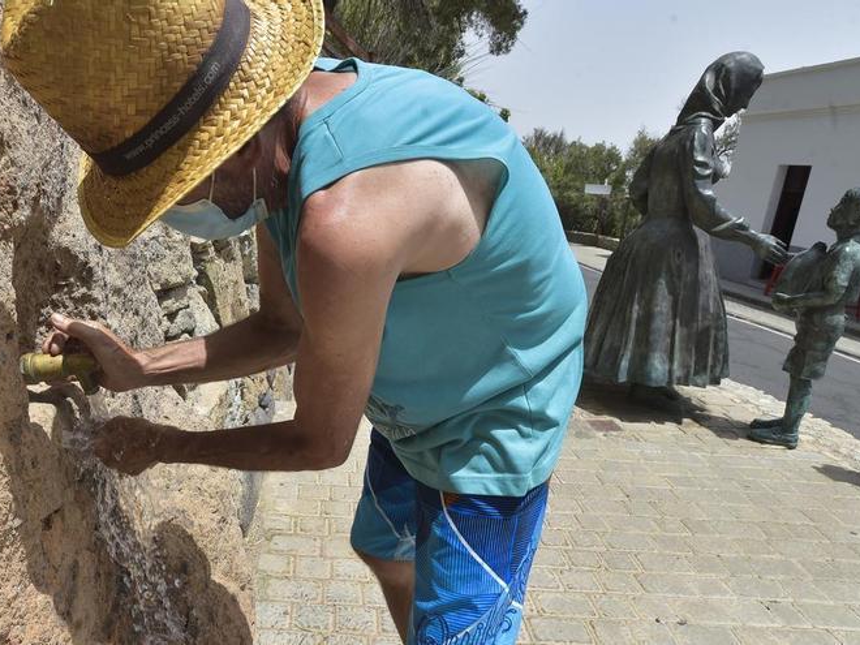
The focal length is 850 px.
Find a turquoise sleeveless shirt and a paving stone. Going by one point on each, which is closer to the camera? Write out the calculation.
Turquoise sleeveless shirt: at (465, 313), depth: about 113.7 cm
Paving stone: at (831, 615), depth: about 220.6 cm
Comparison: 113.7 < 220.6
Answer: turquoise sleeveless shirt
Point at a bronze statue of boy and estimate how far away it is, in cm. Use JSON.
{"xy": [821, 304], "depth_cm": 324.2}
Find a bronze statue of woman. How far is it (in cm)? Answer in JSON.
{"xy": [675, 256], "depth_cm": 351.5}
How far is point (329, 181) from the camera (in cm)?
96.6
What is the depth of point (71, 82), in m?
0.937
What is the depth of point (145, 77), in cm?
94.3
